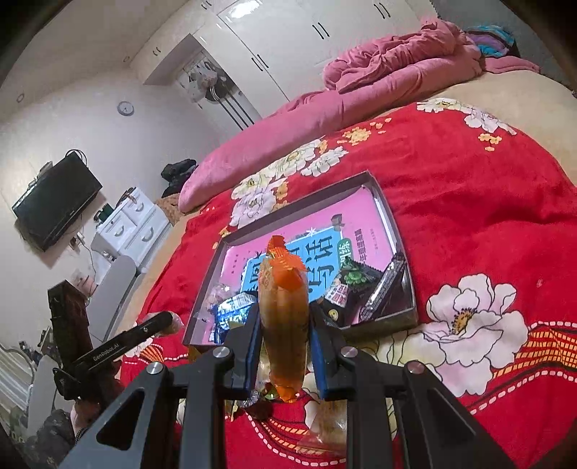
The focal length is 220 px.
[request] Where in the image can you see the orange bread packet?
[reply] (285, 313)
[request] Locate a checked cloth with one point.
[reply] I don't see any checked cloth in this image.
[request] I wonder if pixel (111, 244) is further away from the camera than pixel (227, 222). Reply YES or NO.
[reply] YES
